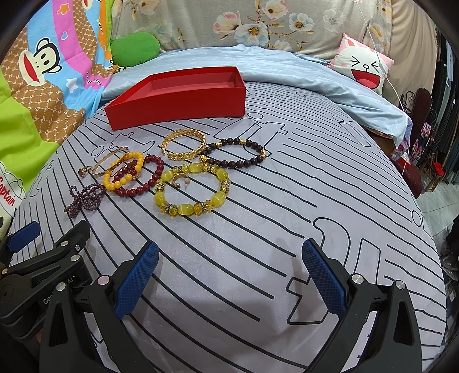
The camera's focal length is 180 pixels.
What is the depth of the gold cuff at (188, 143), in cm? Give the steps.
True size ≈ 5.8 cm
Opposite edges: (161, 150), (205, 139)
Size in pixels = √((205 - 161)² + (150 - 139)²) = 45 px
Distance from the camera = focal length × true size / size in pixels = 180 × 5.8 / 45 = 23.2 cm
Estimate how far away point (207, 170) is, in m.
0.184
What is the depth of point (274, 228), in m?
0.141
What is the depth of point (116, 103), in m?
0.255
